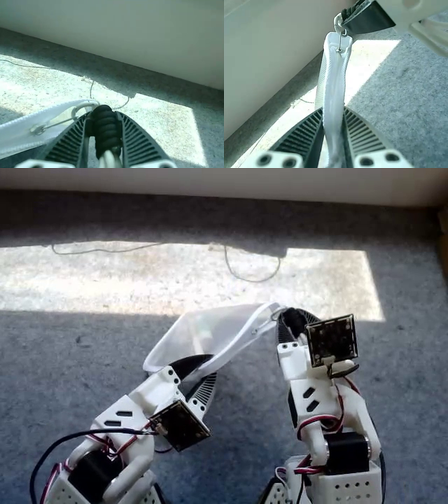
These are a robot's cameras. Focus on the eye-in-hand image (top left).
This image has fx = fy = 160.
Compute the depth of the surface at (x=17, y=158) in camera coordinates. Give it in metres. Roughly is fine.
0.25 m.
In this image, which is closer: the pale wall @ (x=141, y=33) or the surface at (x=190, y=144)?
The surface at (x=190, y=144).
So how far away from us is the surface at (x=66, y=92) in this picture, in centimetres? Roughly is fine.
37 cm.
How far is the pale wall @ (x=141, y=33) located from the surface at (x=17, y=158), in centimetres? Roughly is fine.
38 cm.
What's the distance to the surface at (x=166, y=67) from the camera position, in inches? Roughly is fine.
19 in.
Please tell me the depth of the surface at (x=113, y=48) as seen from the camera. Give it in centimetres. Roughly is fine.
48 cm.
